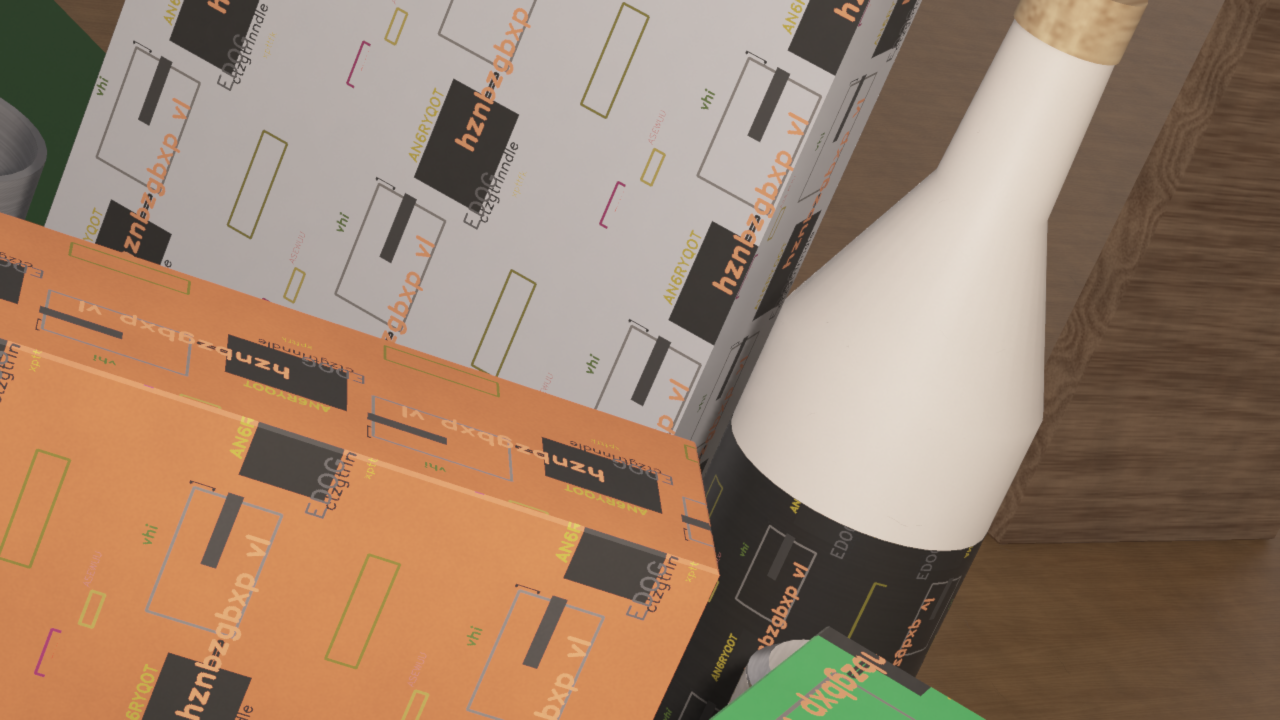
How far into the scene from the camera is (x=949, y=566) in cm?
93.6

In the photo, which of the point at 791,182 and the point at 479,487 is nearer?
the point at 479,487

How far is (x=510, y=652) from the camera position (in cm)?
72.0

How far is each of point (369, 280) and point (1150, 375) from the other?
2456 mm

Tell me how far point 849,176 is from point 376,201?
322.4 cm

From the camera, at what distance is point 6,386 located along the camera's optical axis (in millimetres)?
687

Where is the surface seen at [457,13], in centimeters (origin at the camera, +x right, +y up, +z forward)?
(-5.0, 9.5, 96.1)

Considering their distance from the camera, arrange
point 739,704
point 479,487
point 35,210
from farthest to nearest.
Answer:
point 35,210, point 739,704, point 479,487

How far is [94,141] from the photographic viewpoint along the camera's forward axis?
1.015 metres

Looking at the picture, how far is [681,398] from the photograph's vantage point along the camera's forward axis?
96.3 centimetres

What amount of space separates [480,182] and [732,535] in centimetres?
12.3

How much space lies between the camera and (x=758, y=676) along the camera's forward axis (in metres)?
0.867

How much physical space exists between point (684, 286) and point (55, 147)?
0.439 meters

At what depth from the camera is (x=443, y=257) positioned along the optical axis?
38.61 inches

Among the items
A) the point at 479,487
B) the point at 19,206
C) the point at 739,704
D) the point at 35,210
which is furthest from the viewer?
the point at 35,210

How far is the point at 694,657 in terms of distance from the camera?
37.29 inches

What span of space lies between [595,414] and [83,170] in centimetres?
30.8

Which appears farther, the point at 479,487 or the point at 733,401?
the point at 733,401

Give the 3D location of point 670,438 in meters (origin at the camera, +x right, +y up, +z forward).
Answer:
(0.007, -0.017, 0.764)

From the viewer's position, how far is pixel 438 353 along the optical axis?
988 mm

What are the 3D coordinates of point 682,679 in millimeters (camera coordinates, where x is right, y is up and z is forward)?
(12, -86, 950)

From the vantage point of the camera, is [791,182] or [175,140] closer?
[791,182]

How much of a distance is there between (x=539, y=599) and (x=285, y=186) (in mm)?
307
